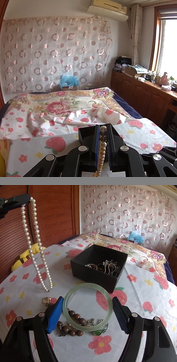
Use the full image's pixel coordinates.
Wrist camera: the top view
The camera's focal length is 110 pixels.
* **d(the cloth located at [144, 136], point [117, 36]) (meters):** 2.3
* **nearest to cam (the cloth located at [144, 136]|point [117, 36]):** cloth located at [144, 136]
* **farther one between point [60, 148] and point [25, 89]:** point [25, 89]
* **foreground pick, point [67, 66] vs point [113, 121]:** point [113, 121]
